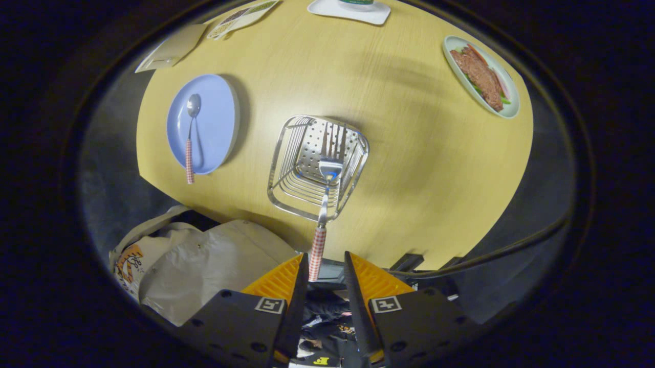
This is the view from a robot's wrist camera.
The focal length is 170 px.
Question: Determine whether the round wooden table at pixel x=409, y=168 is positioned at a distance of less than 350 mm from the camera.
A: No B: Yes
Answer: B: Yes

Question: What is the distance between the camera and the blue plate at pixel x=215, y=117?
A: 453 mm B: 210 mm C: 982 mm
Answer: B: 210 mm

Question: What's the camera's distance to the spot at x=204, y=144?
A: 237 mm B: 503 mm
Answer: A: 237 mm

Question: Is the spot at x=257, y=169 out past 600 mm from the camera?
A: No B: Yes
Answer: A: No

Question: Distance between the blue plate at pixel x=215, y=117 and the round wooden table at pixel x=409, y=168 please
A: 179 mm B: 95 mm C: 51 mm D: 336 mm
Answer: D: 336 mm

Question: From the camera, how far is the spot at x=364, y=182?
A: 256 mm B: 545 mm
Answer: A: 256 mm

